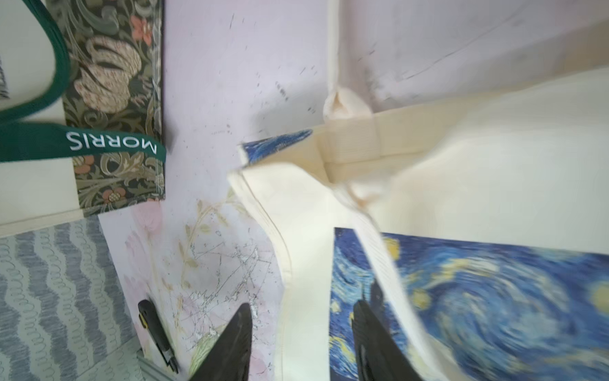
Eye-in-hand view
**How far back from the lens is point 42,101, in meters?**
0.208 m, roughly.

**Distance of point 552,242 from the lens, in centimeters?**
The depth is 12.7 cm.

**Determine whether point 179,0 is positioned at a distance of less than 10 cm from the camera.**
No.

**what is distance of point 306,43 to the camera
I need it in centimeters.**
Depth: 18.6 cm.

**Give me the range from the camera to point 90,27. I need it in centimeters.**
Its depth is about 23.2 cm.

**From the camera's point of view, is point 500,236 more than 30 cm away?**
No.

